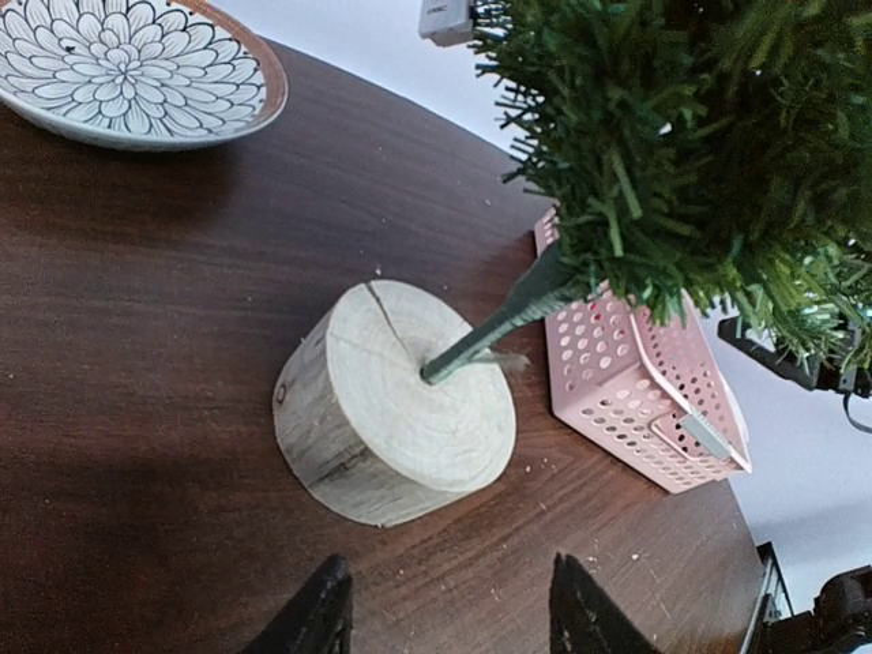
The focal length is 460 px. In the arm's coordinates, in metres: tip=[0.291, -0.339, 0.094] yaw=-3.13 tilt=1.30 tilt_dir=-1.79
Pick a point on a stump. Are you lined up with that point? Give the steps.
Stump: at (386, 446)
Going straight down, the gripper lands at: (302, 615)
Gap right in the picture: about -0.001 m
Gap up in the picture: about 0.050 m
Picture right, in the arm's axes = (cos(yaw), sin(yaw)) = (cos(-3.13), sin(-3.13)) = (-1.000, -0.012)
Picture up, in the arm's axes = (-sin(yaw), cos(yaw)) = (0.012, -1.000)
Move = gap right * picture right + gap up * picture up = -0.001 * (-1.000, -0.012) + 0.050 * (0.012, -1.000) = (0.002, -0.050) m
New position = tip + move = (0.291, -0.339) + (0.002, -0.050) = (0.293, -0.389) m
Length of the move = sqrt(0.002^2 + (-0.050)^2) = 0.050 m
Lined up (within 0.02 m)? 0.050 >= 0.02, so no
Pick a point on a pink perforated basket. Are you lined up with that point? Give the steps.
Pink perforated basket: at (641, 387)
Going straight down, the gripper lands at: (302, 615)
Gap right in the picture: about 0.165 m
Gap up in the picture: about 0.147 m
Picture right, in the arm's axes = (cos(yaw), sin(yaw)) = (cos(-3.13), sin(-3.13)) = (-1.000, -0.012)
Picture up, in the arm's axes = (-sin(yaw), cos(yaw)) = (0.012, -1.000)
Move = gap right * picture right + gap up * picture up = 0.165 * (-1.000, -0.012) + 0.147 * (0.012, -1.000) = (-0.163, -0.149) m
New position = tip + move = (0.291, -0.339) + (-0.163, -0.149) = (0.128, -0.488) m
Length of the move = sqrt((-0.163)^2 + (-0.149)^2) = 0.221 m
Lined up (within 0.02 m)? 0.221 >= 0.02, so no
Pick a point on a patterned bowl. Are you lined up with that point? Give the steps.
Patterned bowl: at (111, 74)
Going straight down, the gripper lands at: (302, 615)
Gap right in the picture: about -0.209 m
Gap up in the picture: about 0.212 m
Picture right, in the arm's axes = (cos(yaw), sin(yaw)) = (cos(-3.13), sin(-3.13)) = (-1.000, -0.012)
Picture up, in the arm's axes = (-sin(yaw), cos(yaw)) = (0.012, -1.000)
Move = gap right * picture right + gap up * picture up = -0.209 * (-1.000, -0.012) + 0.212 * (0.012, -1.000) = (0.212, -0.209) m
New position = tip + move = (0.291, -0.339) + (0.212, -0.209) = (0.503, -0.548) m
Length of the move = sqrt(0.212^2 + (-0.209)^2) = 0.298 m
Lined up (within 0.02 m)? 0.298 >= 0.02, so no
